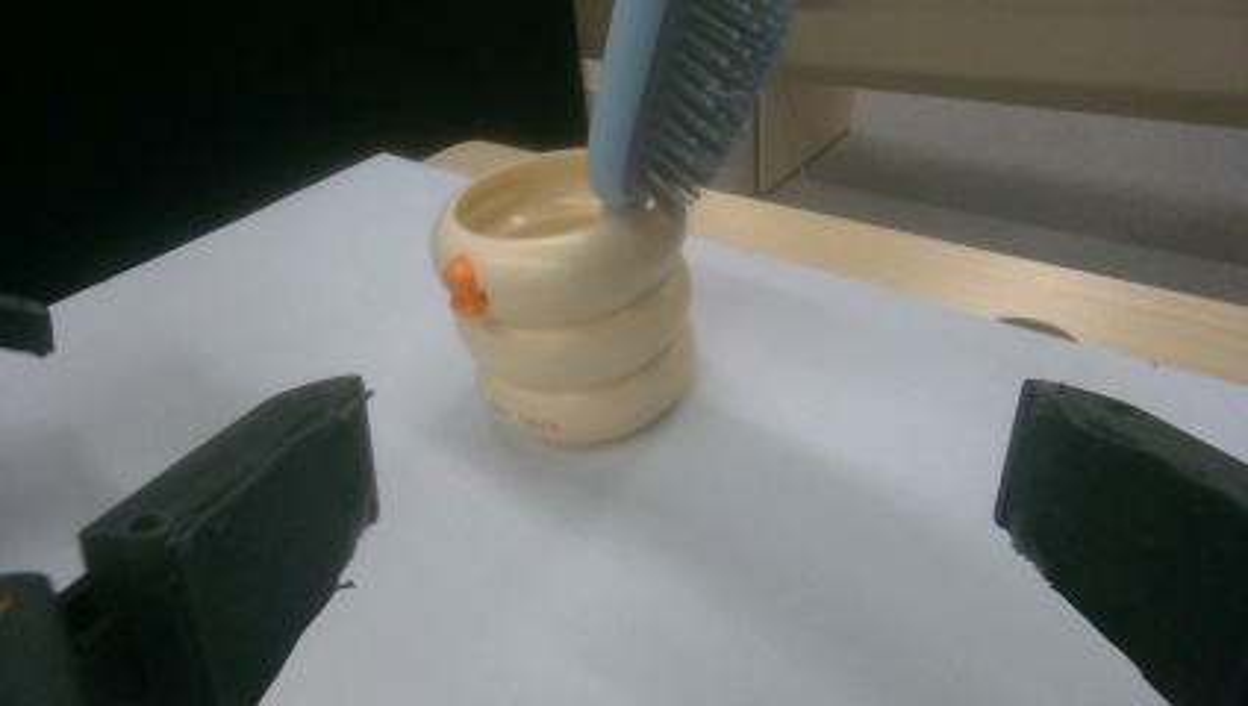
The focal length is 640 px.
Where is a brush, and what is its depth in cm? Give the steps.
Position in the image: (690, 48)
Opposite edges: (601, 84), (749, 113)
Size in pixels = √((749 − 601)² + (113 − 84)²) = 151 px
Physical size ≈ 4.3 cm
Distance = focal length × physical size ÷ size in pixels = 640 × 4.3 ÷ 151 = 18.2 cm
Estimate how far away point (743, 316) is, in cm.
34.2
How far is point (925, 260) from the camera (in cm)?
39.6
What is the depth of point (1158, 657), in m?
0.068
